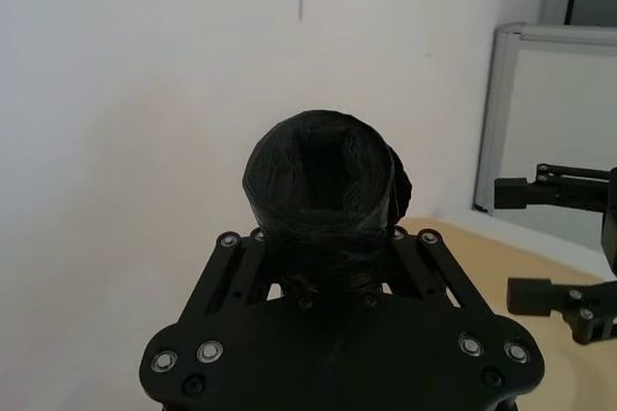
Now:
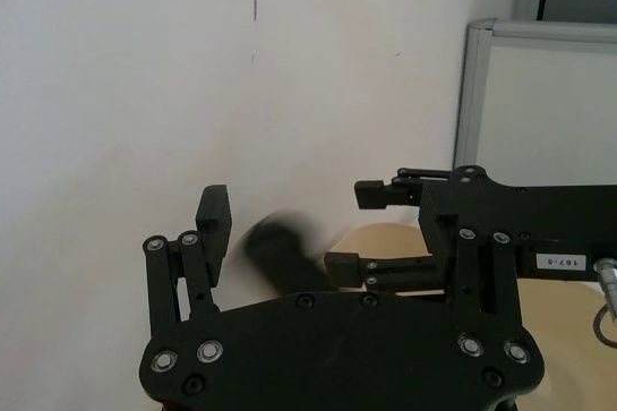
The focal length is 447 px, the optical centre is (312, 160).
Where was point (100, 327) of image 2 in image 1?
[154, 304]
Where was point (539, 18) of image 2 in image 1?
[567, 22]
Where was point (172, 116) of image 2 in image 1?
[225, 108]
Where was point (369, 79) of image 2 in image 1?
[402, 80]
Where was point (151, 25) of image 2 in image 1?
[210, 23]
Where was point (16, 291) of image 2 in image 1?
[86, 265]
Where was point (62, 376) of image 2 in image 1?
[121, 347]
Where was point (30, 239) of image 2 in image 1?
[100, 217]
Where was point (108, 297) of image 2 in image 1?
[162, 276]
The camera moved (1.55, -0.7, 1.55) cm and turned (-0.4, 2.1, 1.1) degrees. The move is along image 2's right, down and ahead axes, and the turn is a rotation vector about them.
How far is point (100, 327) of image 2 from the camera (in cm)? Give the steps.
Same point in image 1: (154, 304)
Lens distortion: small
Corrected for the turn = (154, 304) rotated by (0.4, -2.1, -1.1) degrees = (139, 306)
Parallax in x = 139 - 100 = 39 px
Pixels from centre = 139 - 312 = -173 px
Depth = (focal length · move right - pixels from centre · move ahead) / parallax = (447 · 1.55 - (-173) · 1.55) / 39 = (692.85 - (-268.15)) / 39 = 961 / 39 = 24.6 cm
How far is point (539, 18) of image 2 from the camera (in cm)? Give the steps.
Same point in image 1: (567, 22)
Lens distortion: small
Corrected for the turn = (567, 22) rotated by (0.4, -2.1, -1.1) degrees = (544, 17)
Parallax in x = 544 - 539 = 5 px, too small to triangulate
Depth ≈ 77.4 cm
